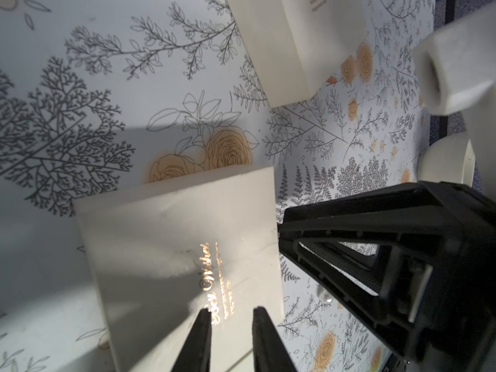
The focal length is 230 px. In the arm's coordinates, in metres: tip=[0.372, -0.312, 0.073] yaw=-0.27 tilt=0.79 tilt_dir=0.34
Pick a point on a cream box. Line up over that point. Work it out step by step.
Cream box: pixel (182, 237)
Where the gripper would land: (210, 304)
Gap right in the image ≈ -0.015 m
Gap up in the image ≈ 0.032 m
Image right, in the arm's axes = (cos(yaw), sin(yaw)) = (cos(-0.27), sin(-0.27)) = (0.964, -0.267)
Image up, in the arm's axes = (-sin(yaw), cos(yaw)) = (0.267, 0.964)
Move = gap right * image right + gap up * image up = -0.015 * (0.964, -0.267) + 0.032 * (0.267, 0.964) = (-0.006, 0.035) m
New position = tip + move = (0.372, -0.312) + (-0.006, 0.035) = (0.366, -0.277) m
Length of the move = sqrt((-0.006)^2 + 0.035^2) = 0.036 m
Lined up before moving (within 0.02 m)? 0.036 >= 0.02, so no
